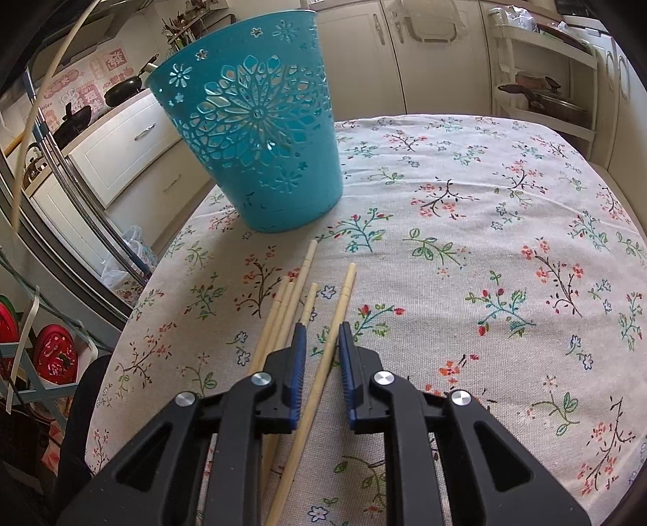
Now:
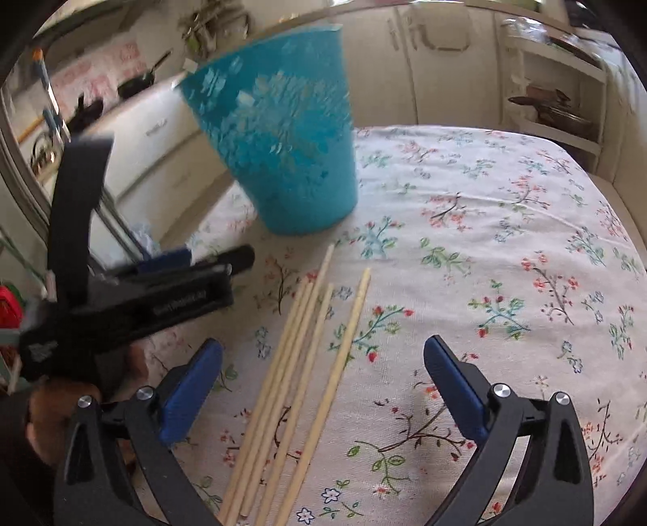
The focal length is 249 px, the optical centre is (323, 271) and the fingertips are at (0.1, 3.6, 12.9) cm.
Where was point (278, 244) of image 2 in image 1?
[259, 243]
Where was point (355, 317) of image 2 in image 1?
[339, 317]
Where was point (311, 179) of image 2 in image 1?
[289, 172]
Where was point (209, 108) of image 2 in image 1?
[177, 101]
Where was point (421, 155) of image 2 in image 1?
[409, 143]
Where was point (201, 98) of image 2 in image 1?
[169, 92]
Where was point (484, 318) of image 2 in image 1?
[484, 313]
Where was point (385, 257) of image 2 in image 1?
[372, 251]
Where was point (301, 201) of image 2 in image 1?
[281, 196]
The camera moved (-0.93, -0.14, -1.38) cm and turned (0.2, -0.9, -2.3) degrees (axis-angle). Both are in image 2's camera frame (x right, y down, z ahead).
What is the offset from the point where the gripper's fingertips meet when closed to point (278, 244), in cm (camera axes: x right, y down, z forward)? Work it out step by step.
In image 1: (259, 243)
Lens distortion: small
Without the rotation = (259, 243) rotated by (-0.2, 0.9, 2.3) degrees = (264, 242)
Parallax in x = 264 - 278 = -14 px
Pixels from centre = 264 - 323 = -59 px
Depth = (focal length × move right - pixels from centre × move ahead) / parallax = (249 × (-0.93) - (-59) × (-1.38)) / (-14) = (-231.57 - 81.42) / (-14) = -312.99 / (-14) = 22.4 cm
Right of the camera = (x - centre x) × depth / focal length = (278 - 323) × 22.4 / 249 = -4.0 cm
Down from the camera = (y - centre y) × depth / focal length = (244 - 271) × 22.4 / 249 = -2.4 cm
From the fingertips = (right, down, depth) - fingertips = (-4.0, -2.4, 22.4) - (0.1, 3.6, 12.9) = (-4.1, -6.0, 9.5) cm
Between the fingers? no
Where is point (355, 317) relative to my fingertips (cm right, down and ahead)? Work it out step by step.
In image 1: (339, 317)
Lens distortion: small
Without the rotation = (339, 317) rotated by (-0.2, 0.9, 2.3) degrees = (341, 319)
Parallax in x = 341 - 355 = -14 px
Pixels from centre = 341 - 323 = 18 px
Depth = (focal length × move right - pixels from centre × move ahead) / parallax = (249 × (-0.93) - 18 × (-1.38)) / (-14) = (-231.57 - (-24.84)) / (-14) = -206.73 / (-14) = 14.8 cm
Right of the camera = (x - centre x) × depth / focal length = (355 - 323) × 14.8 / 249 = 1.9 cm
Down from the camera = (y - centre y) × depth / focal length = (317 - 271) × 14.8 / 249 = 2.7 cm
From the fingertips = (right, down, depth) - fingertips = (1.9, 2.7, 14.8) - (0.1, 3.6, 12.9) = (1.8, -0.9, 1.9) cm
Between the fingers? no
